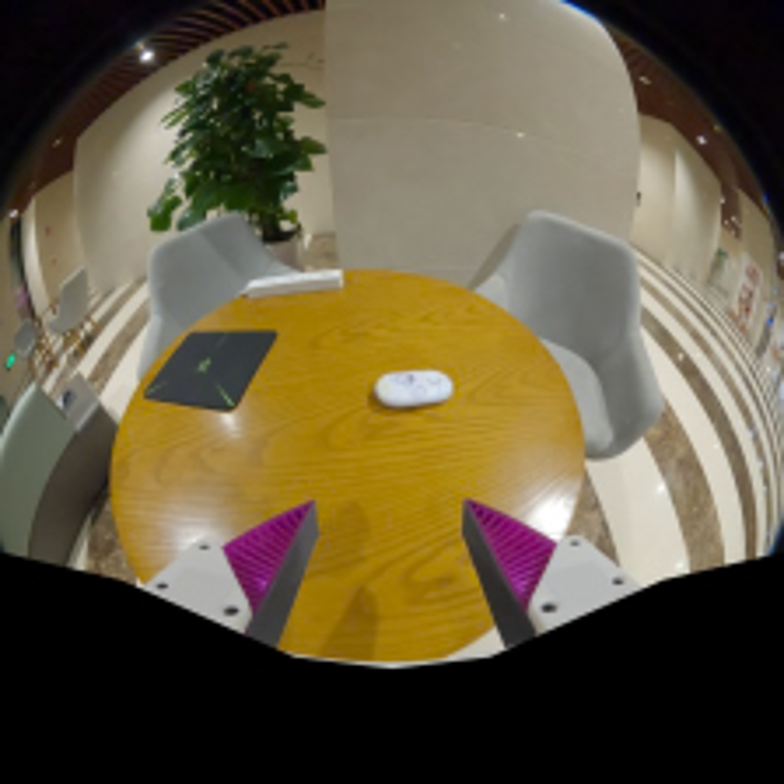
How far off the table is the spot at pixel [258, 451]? roughly 0.000 m
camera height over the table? roughly 0.327 m
